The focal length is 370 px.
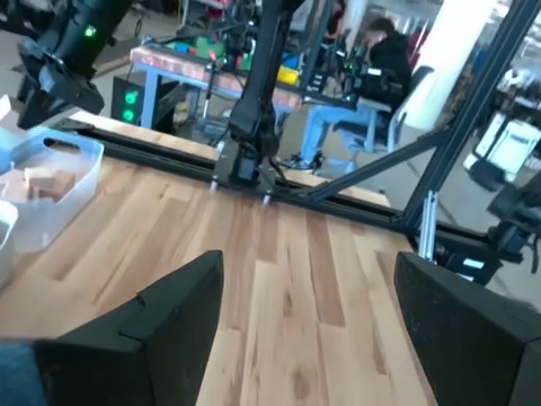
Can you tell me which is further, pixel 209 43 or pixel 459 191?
pixel 459 191

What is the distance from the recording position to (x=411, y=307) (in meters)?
0.095

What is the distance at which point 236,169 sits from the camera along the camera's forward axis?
717 millimetres

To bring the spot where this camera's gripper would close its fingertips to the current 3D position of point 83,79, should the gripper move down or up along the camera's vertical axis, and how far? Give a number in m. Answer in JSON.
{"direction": "up", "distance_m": 0.168}

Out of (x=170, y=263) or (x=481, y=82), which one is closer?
(x=170, y=263)

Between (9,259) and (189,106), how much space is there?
2409 millimetres

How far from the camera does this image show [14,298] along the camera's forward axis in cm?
39.0

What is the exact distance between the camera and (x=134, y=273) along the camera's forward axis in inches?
18.30

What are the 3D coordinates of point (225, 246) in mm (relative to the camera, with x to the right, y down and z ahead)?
(-68, 67, 563)

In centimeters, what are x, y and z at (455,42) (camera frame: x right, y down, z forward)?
(156.6, -135.6, 301.9)

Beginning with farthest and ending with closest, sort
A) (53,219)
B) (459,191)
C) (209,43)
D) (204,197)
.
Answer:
(459,191), (209,43), (204,197), (53,219)

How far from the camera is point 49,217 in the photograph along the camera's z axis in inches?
17.58

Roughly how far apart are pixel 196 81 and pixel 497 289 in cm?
207.5

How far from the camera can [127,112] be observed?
7.491 feet

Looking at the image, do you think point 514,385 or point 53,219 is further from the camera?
point 53,219

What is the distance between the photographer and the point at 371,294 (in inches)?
21.85

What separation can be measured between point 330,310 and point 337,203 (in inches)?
12.57

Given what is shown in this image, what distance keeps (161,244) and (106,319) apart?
48.1cm

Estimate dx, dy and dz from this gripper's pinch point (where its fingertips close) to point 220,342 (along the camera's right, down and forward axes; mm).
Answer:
(-70, 136, 302)

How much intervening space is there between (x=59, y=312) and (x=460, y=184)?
142.23 inches

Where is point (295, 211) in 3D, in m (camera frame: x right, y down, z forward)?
(0.050, 0.017, 0.719)

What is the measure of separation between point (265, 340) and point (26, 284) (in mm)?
274

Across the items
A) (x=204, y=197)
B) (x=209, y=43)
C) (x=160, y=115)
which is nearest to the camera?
(x=204, y=197)

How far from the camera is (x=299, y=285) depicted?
529mm

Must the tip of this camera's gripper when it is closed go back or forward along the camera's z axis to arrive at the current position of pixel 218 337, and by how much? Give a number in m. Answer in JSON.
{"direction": "forward", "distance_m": 0.306}

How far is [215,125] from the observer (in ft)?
8.699

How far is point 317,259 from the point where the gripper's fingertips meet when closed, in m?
0.497
